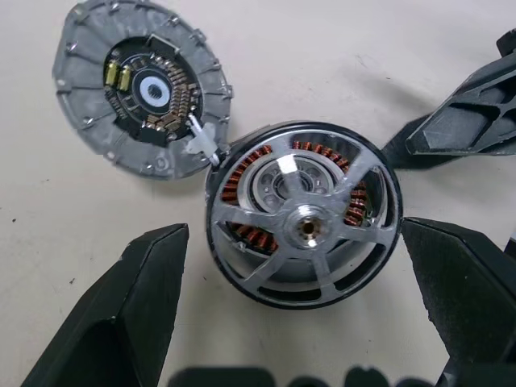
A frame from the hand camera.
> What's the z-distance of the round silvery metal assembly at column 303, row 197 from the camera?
0.113 m
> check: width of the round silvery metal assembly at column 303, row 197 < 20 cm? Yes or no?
yes
